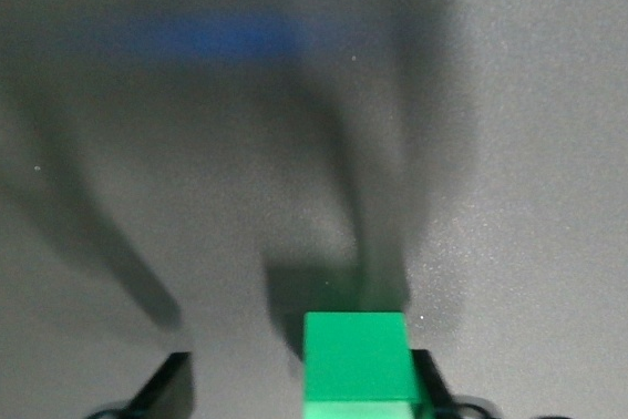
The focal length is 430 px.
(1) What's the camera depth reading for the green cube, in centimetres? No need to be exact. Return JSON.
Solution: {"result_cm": 13}
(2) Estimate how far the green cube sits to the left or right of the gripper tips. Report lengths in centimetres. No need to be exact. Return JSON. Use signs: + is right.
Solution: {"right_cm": 2}
